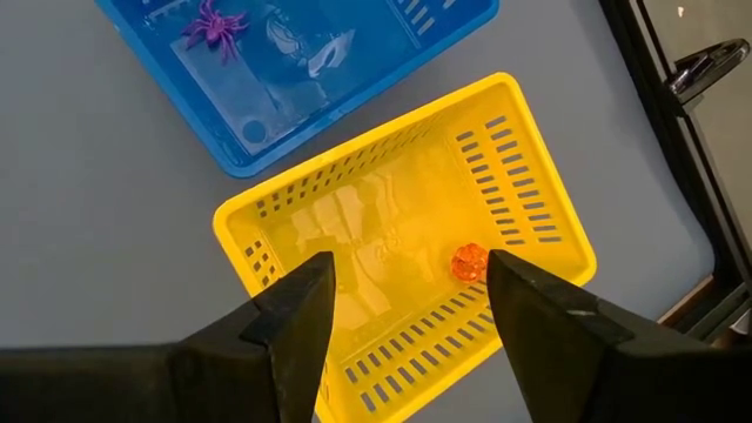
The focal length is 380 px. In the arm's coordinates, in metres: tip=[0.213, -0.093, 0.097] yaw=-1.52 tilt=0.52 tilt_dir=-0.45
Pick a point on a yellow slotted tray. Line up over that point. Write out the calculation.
Yellow slotted tray: at (400, 236)
Spot straight below the gripper: (341, 260)
Gap right in the image: about 0.034 m
Gap up in the image: about 0.013 m
Image right, in the arm's axes = (cos(yaw), sin(yaw)) = (cos(-1.52), sin(-1.52)) = (0.051, -0.999)
Image up, in the arm's axes = (-sin(yaw), cos(yaw)) = (0.999, 0.051)
Move = gap right * image right + gap up * image up = 0.034 * (0.051, -0.999) + 0.013 * (0.999, 0.051) = (0.015, -0.033) m
Target = tip + move = (0.213, -0.093) + (0.015, -0.033) = (0.228, -0.126) m
Distance to move = sqrt(0.015^2 + (-0.033)^2) = 0.036 m
Lined up before the move (within 0.02 m)? 0.036 >= 0.02, so no
